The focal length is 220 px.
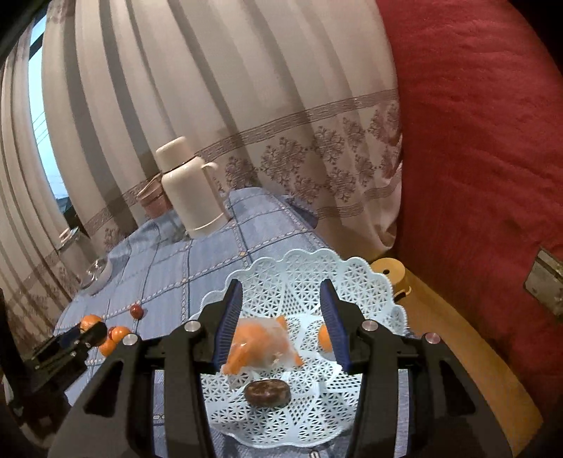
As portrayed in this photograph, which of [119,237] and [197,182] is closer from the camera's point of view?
[197,182]

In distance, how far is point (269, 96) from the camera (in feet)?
2.046

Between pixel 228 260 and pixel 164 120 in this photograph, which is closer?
pixel 228 260

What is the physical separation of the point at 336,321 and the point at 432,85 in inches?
37.65

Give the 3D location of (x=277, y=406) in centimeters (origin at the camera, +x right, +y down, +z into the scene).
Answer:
(-0.1, 15.3, 14.3)

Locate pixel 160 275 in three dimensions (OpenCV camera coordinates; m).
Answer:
(-0.263, 0.099, 0.422)

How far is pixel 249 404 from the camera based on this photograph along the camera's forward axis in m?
0.153

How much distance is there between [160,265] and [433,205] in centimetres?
101.8

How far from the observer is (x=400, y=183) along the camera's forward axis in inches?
36.16

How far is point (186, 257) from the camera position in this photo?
0.446 meters

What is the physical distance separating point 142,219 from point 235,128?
1.426 ft

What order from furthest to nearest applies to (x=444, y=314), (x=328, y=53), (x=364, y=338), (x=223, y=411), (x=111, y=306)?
(x=444, y=314), (x=328, y=53), (x=111, y=306), (x=223, y=411), (x=364, y=338)

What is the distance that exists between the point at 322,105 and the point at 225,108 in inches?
13.27

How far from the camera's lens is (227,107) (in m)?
0.620

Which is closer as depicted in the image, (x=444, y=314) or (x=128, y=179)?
(x=128, y=179)

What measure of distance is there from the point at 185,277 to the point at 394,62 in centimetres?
115.9

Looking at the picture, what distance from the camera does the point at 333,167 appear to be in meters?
0.761

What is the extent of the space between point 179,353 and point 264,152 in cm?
68.1

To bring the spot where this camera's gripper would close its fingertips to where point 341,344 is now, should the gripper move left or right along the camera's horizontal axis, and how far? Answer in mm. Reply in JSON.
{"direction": "right", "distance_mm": 22}

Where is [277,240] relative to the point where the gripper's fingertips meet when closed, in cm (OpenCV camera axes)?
(-0.5, -1.8, 26.8)

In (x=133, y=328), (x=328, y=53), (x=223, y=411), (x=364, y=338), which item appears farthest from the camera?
(x=328, y=53)

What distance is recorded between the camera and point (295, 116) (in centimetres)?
68.9

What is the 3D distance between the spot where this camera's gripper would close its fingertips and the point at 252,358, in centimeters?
9.5

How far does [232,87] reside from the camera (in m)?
0.577

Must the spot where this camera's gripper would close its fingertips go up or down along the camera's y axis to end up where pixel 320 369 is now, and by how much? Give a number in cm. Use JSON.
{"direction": "down", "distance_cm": 10.0}

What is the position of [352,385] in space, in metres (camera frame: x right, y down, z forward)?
(0.063, 0.134, 0.144)

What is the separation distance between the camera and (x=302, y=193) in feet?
2.722
